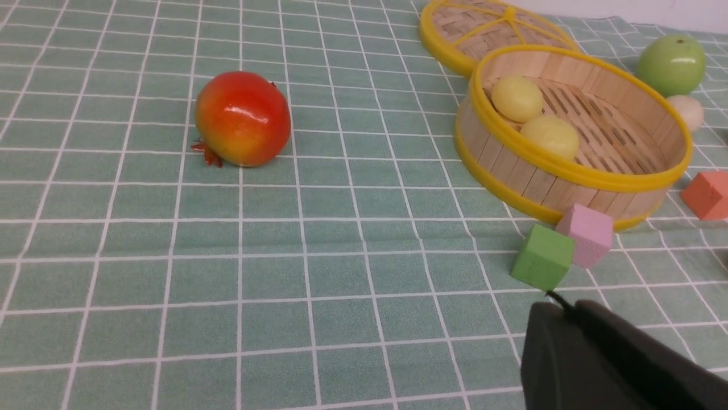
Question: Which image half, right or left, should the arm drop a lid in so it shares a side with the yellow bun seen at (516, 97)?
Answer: Right

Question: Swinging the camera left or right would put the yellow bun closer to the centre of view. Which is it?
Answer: Right

